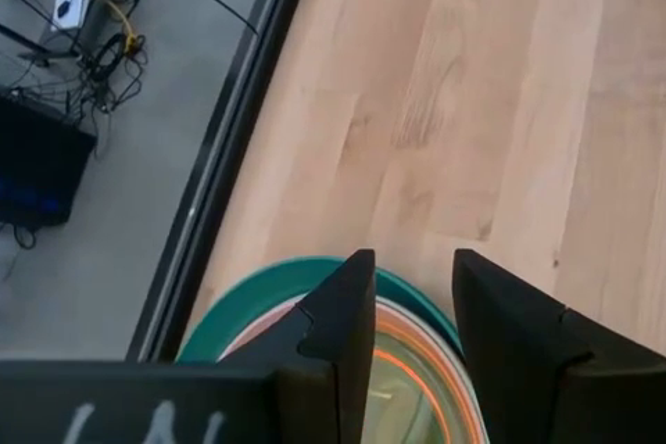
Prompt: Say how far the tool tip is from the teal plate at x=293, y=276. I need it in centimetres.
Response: The gap is 23.1 cm.

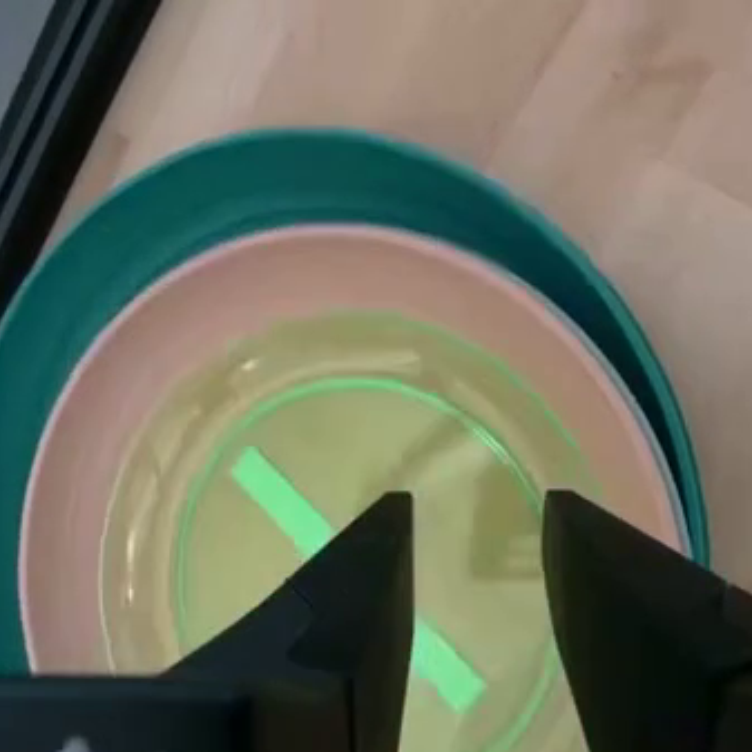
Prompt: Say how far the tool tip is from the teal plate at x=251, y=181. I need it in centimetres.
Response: The gap is 16.3 cm.

